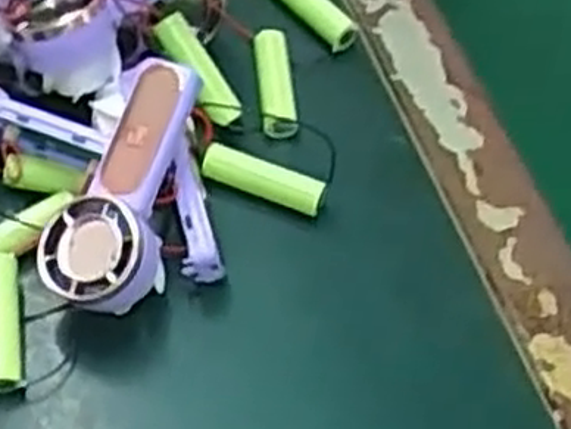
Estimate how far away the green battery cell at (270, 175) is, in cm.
42.7
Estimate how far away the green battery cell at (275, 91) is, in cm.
45.0
